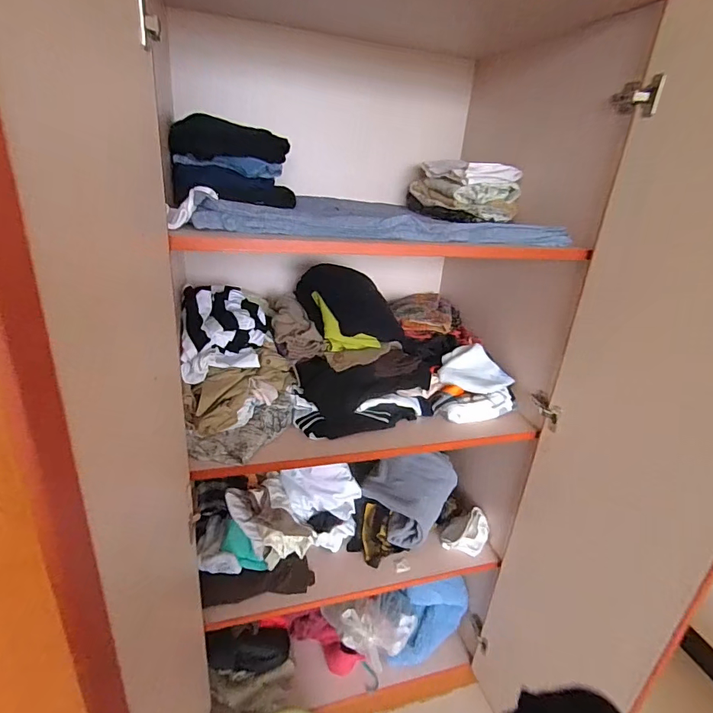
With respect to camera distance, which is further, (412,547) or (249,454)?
(412,547)

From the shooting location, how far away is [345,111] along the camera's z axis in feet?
4.54

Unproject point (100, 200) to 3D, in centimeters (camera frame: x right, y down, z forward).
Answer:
(-30.1, -18.4, 51.7)

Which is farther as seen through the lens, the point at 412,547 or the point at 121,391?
the point at 412,547

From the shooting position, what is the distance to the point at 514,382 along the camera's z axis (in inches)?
45.85

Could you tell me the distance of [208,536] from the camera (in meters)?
1.17

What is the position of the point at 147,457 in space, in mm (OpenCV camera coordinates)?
(-343, 166, 722)

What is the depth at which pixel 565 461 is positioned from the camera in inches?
39.56

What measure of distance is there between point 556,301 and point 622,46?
0.55 metres

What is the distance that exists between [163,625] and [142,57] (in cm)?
85.1

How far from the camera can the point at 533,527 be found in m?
1.15

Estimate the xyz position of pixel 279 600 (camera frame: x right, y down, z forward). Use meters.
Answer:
(-0.201, 0.633, 1.141)

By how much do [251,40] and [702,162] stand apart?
3.589ft

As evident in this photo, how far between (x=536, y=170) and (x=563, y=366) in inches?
22.89

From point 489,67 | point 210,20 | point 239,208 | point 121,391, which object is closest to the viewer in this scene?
point 121,391

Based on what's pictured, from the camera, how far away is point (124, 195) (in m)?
0.54

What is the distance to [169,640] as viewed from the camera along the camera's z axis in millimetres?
766

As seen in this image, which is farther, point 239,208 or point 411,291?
point 411,291

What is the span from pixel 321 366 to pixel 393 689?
1117 millimetres

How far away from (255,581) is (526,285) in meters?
1.03

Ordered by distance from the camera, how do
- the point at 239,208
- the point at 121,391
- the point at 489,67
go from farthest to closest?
the point at 489,67 > the point at 239,208 > the point at 121,391

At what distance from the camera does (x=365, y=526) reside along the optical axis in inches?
51.80

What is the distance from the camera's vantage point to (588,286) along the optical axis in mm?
900
